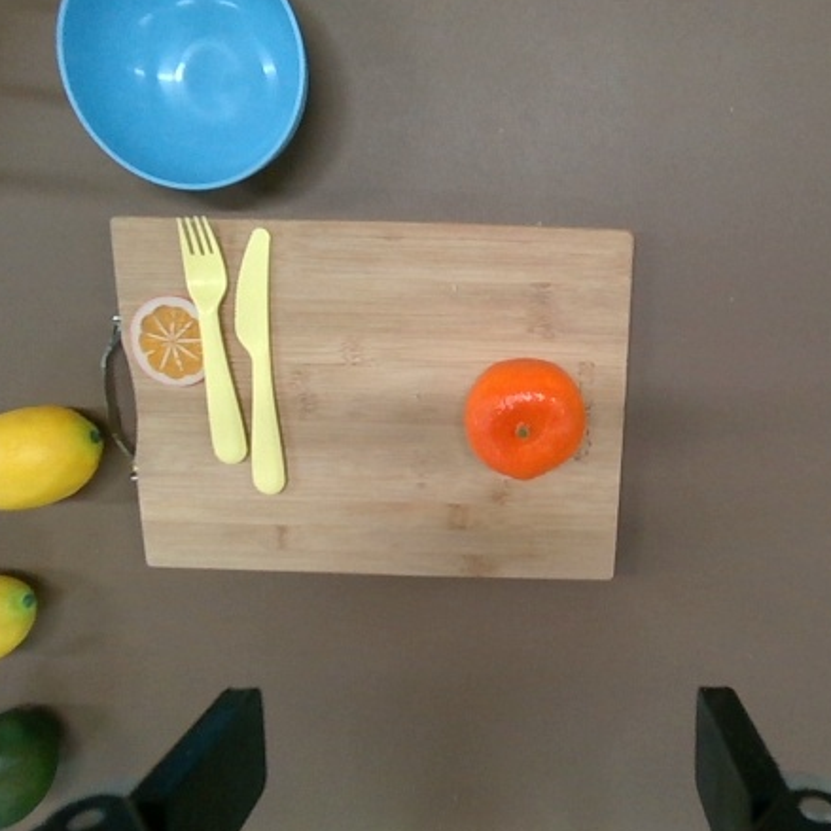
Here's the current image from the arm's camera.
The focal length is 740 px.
Starting at the orange at (525, 409) in the picture, which horizontal direction leads away from the dark green fruit at (6, 760), right or left? Right
To list the orange at (525, 409) ahead of the dark green fruit at (6, 760) when naming things across the image from one edge to the other, which edge, left or right, do you begin at? Right
